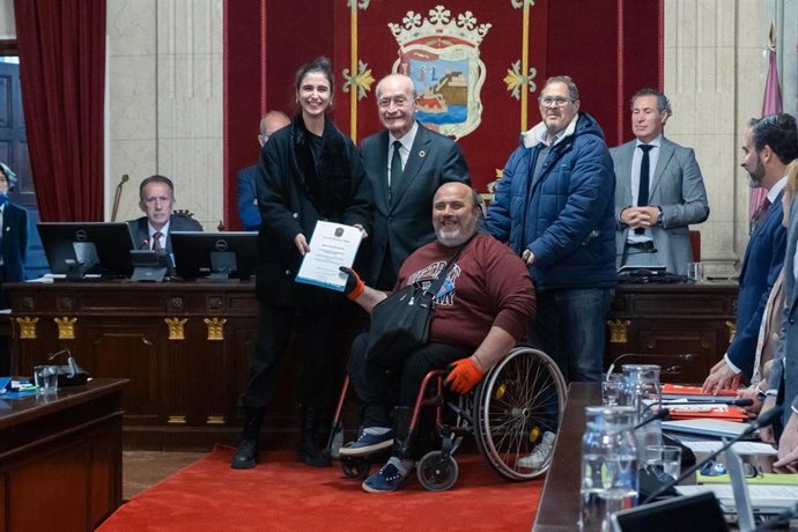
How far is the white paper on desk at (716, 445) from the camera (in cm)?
226.4
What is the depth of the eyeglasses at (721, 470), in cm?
196.1
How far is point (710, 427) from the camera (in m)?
2.451
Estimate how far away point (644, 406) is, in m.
2.664
